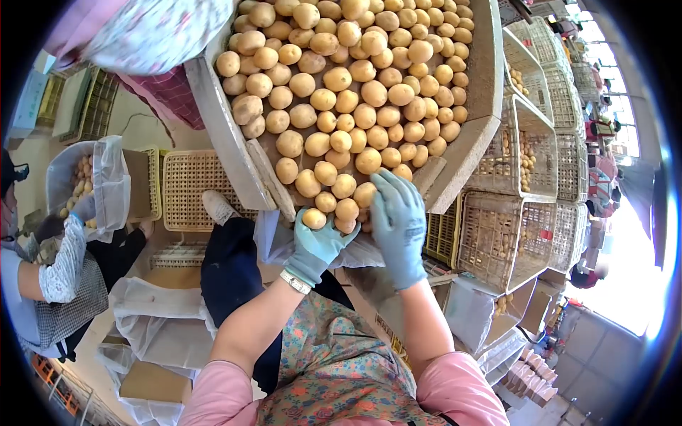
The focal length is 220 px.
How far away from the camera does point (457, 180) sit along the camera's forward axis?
0.373m

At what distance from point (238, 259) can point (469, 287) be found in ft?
2.728

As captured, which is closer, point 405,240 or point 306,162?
point 405,240

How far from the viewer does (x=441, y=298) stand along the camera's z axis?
80.8 centimetres

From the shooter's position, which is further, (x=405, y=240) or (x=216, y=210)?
(x=216, y=210)

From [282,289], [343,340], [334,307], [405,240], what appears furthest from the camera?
[334,307]

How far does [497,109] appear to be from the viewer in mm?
339

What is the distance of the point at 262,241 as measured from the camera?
1.726 feet

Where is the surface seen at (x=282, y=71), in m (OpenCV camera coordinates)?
(-0.084, -0.242, 0.299)

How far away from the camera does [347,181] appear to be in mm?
413

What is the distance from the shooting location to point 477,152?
0.363 m

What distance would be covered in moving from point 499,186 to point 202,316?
3.446 feet

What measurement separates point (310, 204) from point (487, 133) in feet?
1.359

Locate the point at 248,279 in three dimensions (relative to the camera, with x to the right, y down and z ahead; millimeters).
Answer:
(-178, 129, 424)

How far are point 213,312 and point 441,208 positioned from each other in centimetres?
51.5

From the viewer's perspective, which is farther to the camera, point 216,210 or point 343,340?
point 216,210

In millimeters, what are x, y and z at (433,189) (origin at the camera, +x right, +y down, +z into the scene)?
(202, -58, 409)

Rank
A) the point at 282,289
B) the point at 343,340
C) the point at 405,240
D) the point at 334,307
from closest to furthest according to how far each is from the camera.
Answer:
the point at 405,240 → the point at 282,289 → the point at 343,340 → the point at 334,307

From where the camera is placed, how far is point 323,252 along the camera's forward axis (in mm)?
432

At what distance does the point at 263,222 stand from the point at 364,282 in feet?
2.076

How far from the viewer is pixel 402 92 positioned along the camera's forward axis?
0.335 metres

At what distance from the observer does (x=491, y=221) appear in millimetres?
689

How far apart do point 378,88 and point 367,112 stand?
53 millimetres
